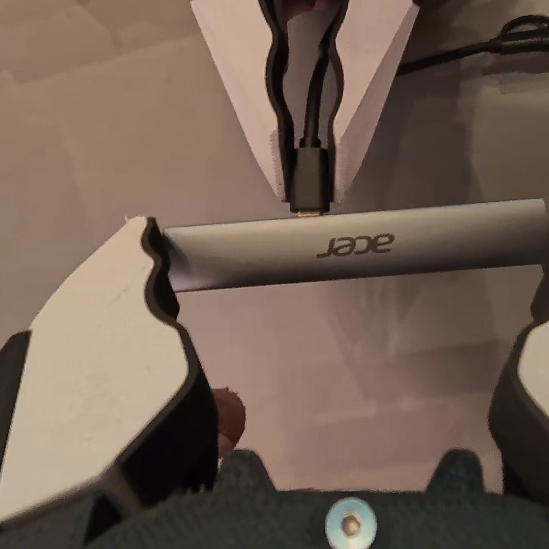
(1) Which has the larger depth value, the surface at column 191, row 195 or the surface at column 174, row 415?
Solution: surface at column 191, row 195
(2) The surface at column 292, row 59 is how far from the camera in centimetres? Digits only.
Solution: 22.5
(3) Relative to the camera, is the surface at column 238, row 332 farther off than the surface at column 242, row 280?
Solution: Yep.
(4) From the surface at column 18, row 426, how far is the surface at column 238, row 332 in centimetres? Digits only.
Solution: 18.2
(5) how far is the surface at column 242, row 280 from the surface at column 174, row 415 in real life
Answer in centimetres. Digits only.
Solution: 6.6
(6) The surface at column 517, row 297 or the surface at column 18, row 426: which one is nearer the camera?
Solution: surface at column 18, row 426
